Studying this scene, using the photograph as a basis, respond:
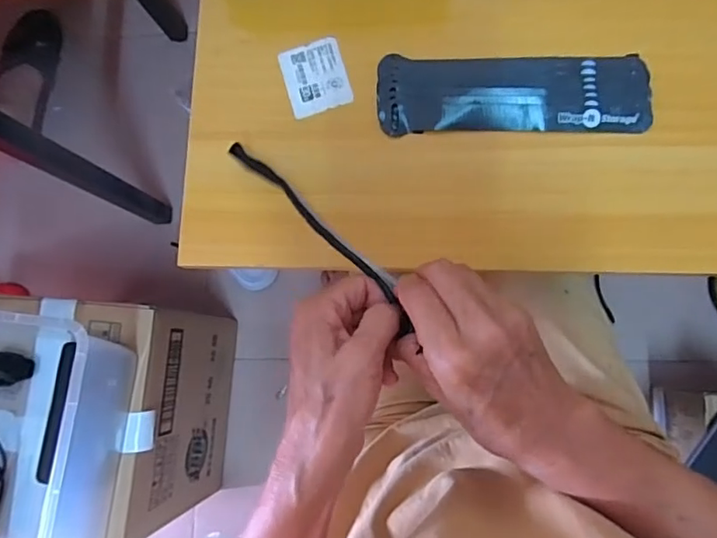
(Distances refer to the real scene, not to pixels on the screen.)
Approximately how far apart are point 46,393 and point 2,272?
52.1cm

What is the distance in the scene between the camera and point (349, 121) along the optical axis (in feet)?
1.41

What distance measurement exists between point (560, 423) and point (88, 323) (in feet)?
1.88

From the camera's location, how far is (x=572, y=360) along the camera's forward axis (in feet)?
1.49

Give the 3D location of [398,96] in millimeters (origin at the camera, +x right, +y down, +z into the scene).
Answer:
(31, -132, 415)

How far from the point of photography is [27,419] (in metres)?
0.66

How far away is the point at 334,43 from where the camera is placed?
439mm

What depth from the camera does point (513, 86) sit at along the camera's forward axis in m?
0.41

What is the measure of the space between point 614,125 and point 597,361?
0.20m

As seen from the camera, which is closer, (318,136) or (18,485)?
(318,136)

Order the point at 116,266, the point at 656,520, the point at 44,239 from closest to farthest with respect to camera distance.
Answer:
the point at 656,520
the point at 44,239
the point at 116,266

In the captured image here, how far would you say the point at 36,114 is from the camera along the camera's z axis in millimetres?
1049

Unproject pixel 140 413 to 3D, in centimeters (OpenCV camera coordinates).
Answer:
(-25.2, 16.8, 64.0)

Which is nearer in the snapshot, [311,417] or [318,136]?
[311,417]

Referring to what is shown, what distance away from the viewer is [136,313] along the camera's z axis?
2.153ft

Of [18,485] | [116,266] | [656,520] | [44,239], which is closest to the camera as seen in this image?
[656,520]

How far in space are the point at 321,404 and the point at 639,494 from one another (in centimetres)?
16.8

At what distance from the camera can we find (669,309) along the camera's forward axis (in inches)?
32.67

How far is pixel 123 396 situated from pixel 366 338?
46.1 centimetres

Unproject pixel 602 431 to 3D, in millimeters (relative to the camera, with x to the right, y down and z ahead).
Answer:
(128, 85, 281)

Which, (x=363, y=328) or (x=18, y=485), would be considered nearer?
(x=363, y=328)

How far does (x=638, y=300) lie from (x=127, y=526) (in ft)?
2.54

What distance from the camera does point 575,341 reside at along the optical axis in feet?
1.51
